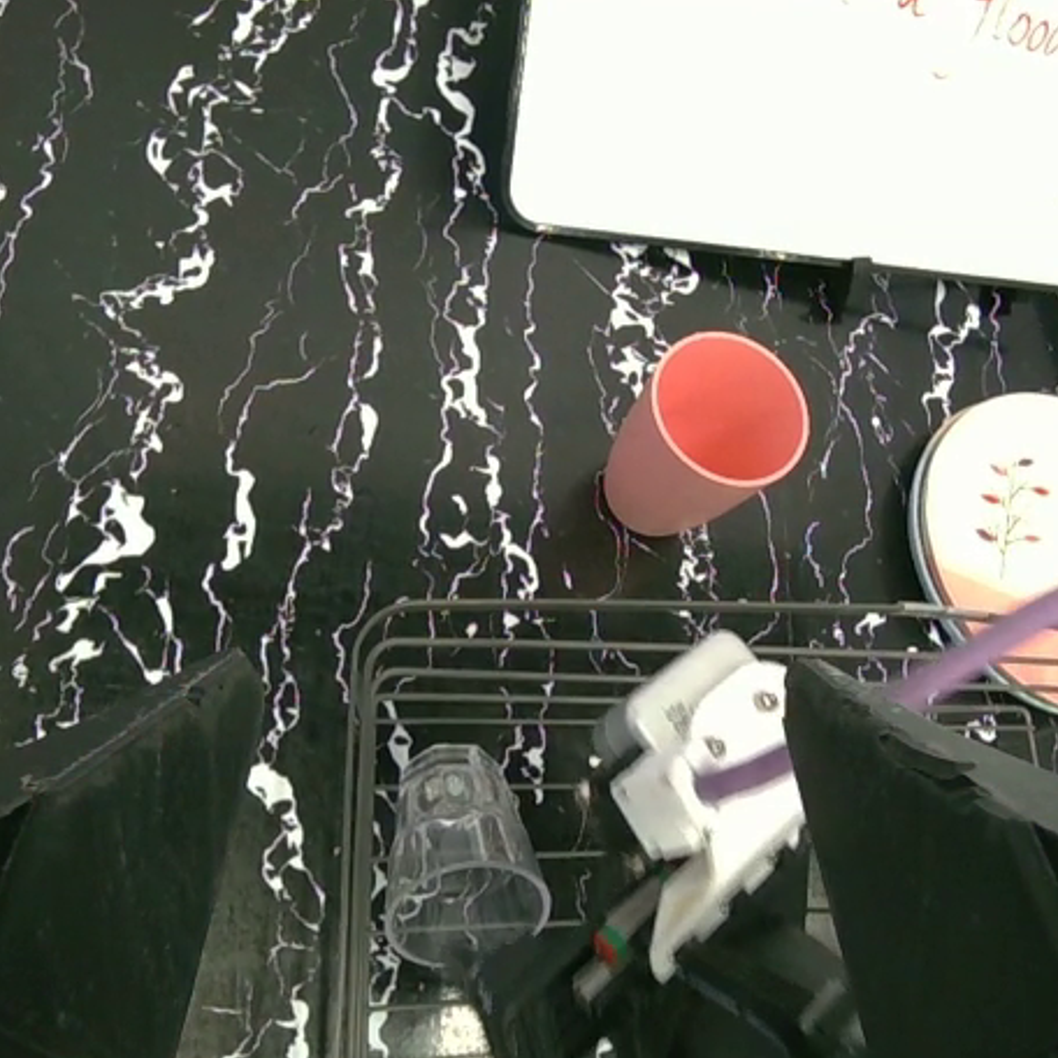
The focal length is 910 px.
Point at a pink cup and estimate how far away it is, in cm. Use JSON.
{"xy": [711, 432], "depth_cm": 47.4}
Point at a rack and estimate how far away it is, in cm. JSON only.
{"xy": [516, 680], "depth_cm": 45.6}
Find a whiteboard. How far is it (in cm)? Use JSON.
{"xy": [984, 138], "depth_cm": 53.8}
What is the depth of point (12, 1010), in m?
0.078
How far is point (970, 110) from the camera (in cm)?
52.7
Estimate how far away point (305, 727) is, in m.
0.422
